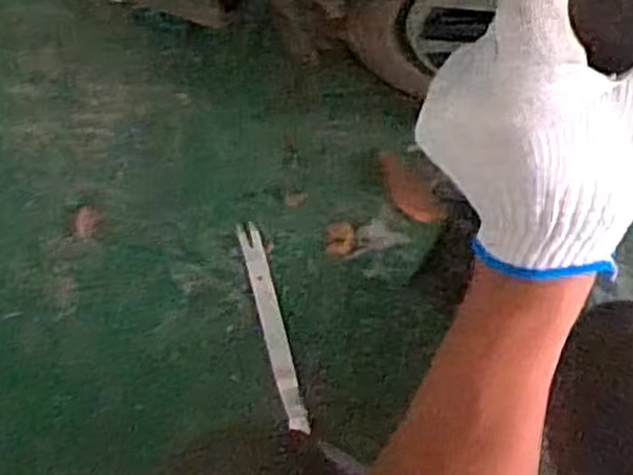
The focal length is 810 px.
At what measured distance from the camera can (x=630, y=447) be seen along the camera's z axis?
0.621 meters

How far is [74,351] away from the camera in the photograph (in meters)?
0.887

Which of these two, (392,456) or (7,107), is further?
(7,107)

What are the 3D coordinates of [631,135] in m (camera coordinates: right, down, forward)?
(0.122, -0.040, 0.313)

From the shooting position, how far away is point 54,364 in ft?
2.919

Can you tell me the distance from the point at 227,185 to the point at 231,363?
0.613 feet

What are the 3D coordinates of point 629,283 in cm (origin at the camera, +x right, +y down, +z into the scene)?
(30.8, 4.5, 79.5)

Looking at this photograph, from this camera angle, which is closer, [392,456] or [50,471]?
[392,456]

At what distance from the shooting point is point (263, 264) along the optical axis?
0.850 m

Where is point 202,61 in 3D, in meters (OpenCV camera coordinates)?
(-0.120, -0.186, 0.859)

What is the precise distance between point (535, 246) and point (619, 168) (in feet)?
0.150

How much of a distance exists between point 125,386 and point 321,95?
0.374 m

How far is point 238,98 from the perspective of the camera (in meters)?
0.855

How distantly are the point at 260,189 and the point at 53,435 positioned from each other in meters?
0.348

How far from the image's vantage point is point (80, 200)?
89.1 centimetres

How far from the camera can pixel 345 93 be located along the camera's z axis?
0.835 metres

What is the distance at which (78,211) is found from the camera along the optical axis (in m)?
0.889

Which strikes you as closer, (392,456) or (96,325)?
(392,456)

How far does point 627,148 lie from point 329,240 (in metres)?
0.545

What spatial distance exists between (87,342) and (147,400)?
0.303 feet

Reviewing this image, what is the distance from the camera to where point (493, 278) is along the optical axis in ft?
1.198
